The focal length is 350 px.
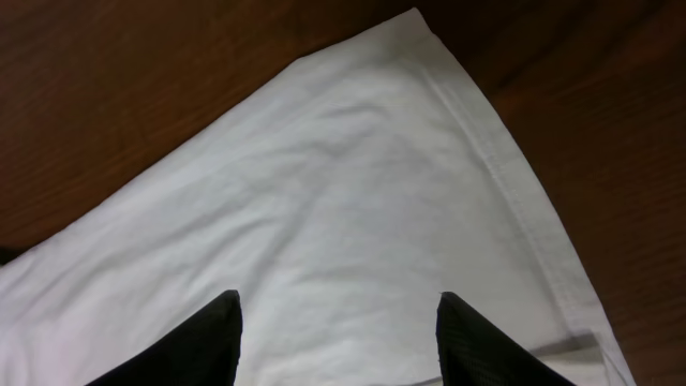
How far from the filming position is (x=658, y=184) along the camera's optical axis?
7.00 inches

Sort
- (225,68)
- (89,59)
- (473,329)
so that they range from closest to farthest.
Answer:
(473,329) < (225,68) < (89,59)

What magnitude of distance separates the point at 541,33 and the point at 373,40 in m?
0.089

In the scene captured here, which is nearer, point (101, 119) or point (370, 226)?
point (370, 226)

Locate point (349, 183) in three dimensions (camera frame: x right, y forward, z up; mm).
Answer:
(6, 220, 5)

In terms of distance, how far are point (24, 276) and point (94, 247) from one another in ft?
0.313

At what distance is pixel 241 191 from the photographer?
0.789 ft

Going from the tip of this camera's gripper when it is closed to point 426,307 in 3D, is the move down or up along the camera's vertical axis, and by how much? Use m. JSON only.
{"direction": "down", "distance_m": 0.039}

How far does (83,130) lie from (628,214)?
1.214 ft

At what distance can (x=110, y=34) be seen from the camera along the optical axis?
9.79 inches

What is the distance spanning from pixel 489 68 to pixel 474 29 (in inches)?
0.88

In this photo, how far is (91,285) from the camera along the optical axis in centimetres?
29.3

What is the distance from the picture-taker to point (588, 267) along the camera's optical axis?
0.192 metres

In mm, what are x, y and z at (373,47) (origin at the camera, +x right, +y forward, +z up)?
(20, 203, 84)

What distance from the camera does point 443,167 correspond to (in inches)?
8.03

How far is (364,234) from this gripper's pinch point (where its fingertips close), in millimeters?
129

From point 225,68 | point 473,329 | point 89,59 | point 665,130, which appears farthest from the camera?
point 89,59

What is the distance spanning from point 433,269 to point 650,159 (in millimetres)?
126

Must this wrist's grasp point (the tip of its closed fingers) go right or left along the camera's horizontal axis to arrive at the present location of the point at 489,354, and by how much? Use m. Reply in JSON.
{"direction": "right", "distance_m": 0.028}

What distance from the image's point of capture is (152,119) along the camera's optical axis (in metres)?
0.251

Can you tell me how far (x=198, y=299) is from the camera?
0.266 metres

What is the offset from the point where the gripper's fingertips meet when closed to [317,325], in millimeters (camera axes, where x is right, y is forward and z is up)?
(-15, 148, -59)

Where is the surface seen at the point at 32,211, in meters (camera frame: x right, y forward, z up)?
(-0.266, 0.298, -0.017)

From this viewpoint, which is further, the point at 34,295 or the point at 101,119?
the point at 34,295

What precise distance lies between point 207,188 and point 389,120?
0.136 m

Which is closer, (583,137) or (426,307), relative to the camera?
(583,137)

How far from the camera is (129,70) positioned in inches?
9.82
